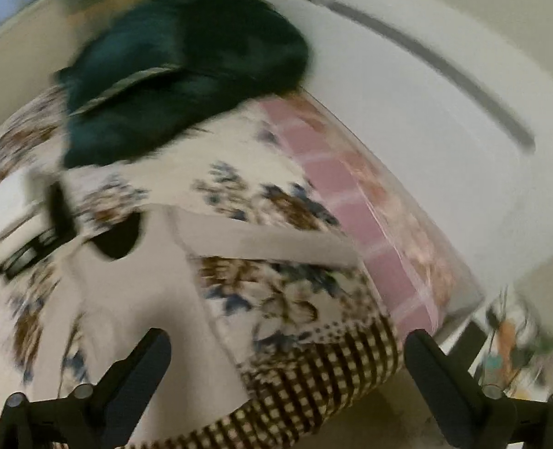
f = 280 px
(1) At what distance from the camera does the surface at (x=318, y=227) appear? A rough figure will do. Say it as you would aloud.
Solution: Sixty-two centimetres
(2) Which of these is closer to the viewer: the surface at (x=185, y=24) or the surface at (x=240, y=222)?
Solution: The surface at (x=240, y=222)
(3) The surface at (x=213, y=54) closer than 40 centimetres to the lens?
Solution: No
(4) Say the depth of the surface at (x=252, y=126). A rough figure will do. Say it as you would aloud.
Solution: Seventy-nine centimetres
